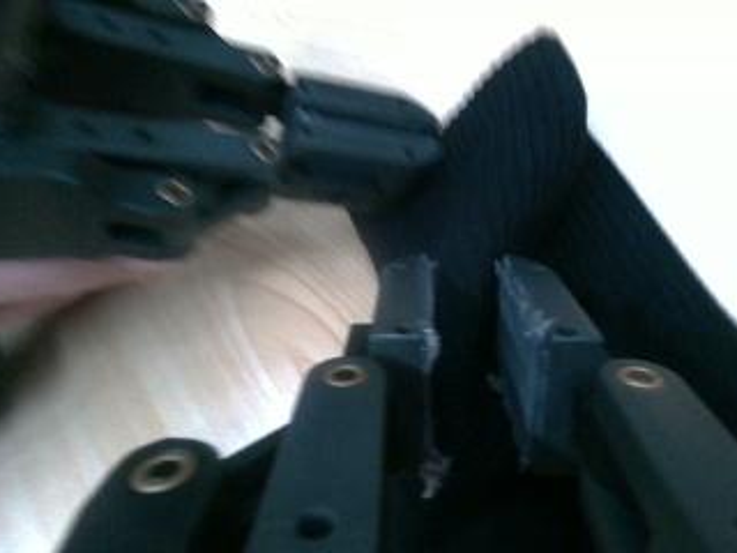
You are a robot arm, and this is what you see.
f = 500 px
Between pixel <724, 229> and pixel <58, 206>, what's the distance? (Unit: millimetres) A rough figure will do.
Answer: 146 mm
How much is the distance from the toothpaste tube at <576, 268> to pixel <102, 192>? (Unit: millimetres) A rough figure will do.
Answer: Not in view
